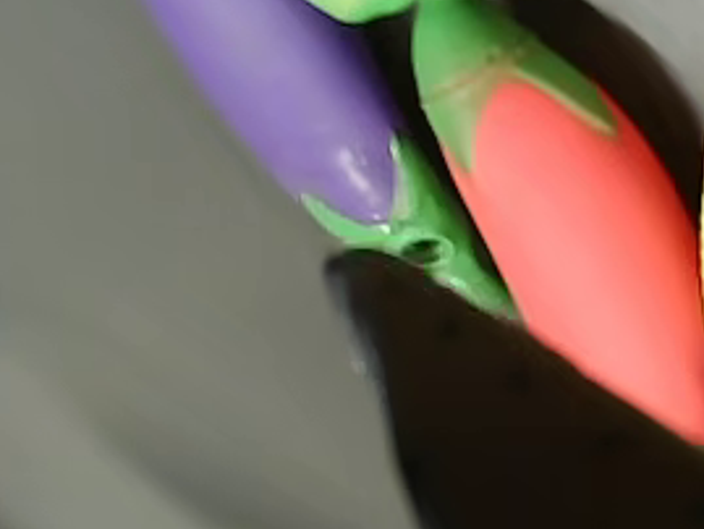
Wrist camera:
For the log: distance between the point at <545, 252> and the point at <231, 305>?
A. 14 cm B. 7 cm C. 10 cm
Answer:
A
what's the real distance the point at <92, 326> to the point at <286, 404>
A. 14 cm B. 8 cm
Answer:
B
I need to know which is nearer the camera, the point at <160, 229> or the point at <32, 271>.
A. the point at <32, 271> B. the point at <160, 229>
Answer:
B
The point at <231, 305> — depth?
A. 19 cm B. 32 cm
Answer:
B
Find which of the point at <545, 252> and the point at <92, 326> lies farther from the camera.
A. the point at <545, 252> B. the point at <92, 326>
Answer:
B
How far from the camera would you say the point at <286, 404> is?
A. 57 cm B. 12 cm C. 34 cm D. 20 cm
Answer:
C
How much is the distance from the point at <32, 271> to the point at <160, 229>?
A. 5 cm B. 8 cm
Answer:
B
